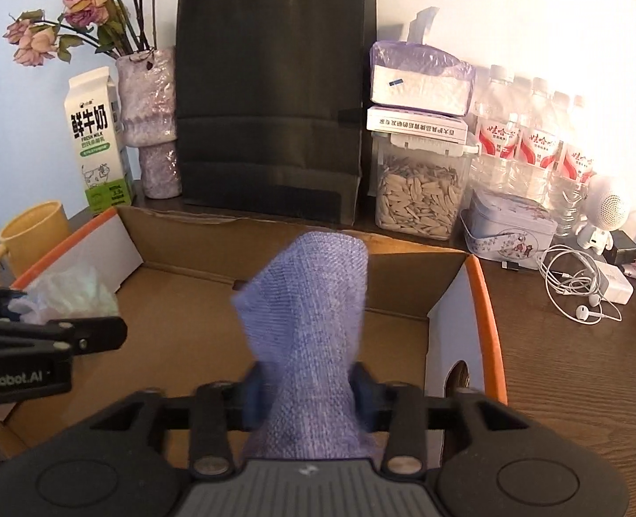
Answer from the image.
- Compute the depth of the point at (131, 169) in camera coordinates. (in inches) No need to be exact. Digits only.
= 19
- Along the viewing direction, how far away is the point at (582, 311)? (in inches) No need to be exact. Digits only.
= 10
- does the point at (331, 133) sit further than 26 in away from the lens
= no
